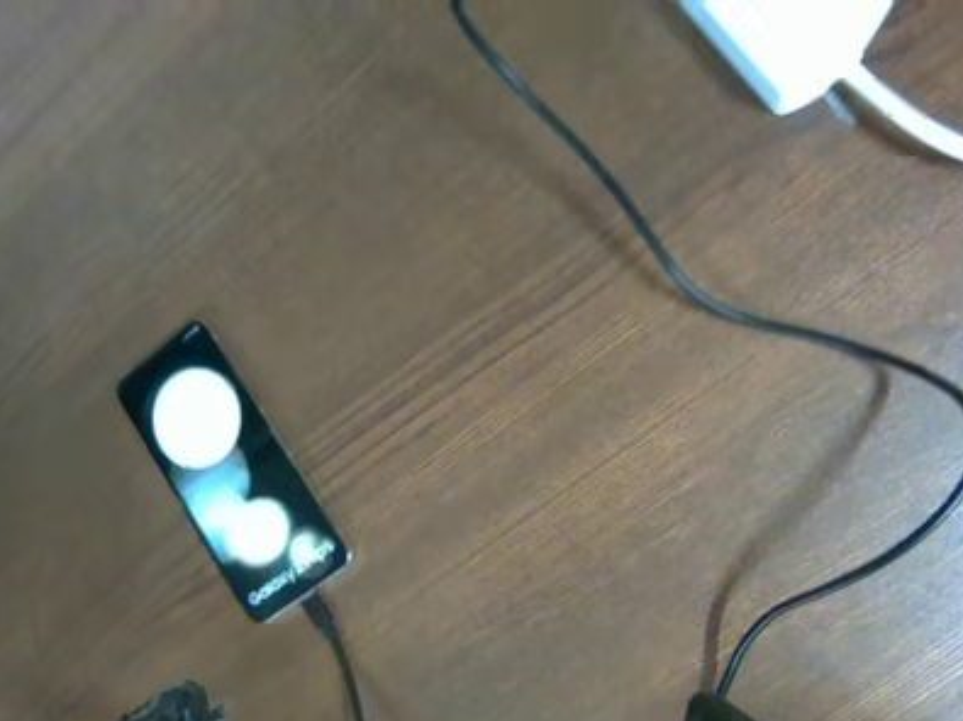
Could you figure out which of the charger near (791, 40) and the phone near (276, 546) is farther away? The phone.
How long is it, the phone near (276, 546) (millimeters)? 164 mm.
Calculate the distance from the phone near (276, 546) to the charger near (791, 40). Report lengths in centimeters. 35.5 cm.
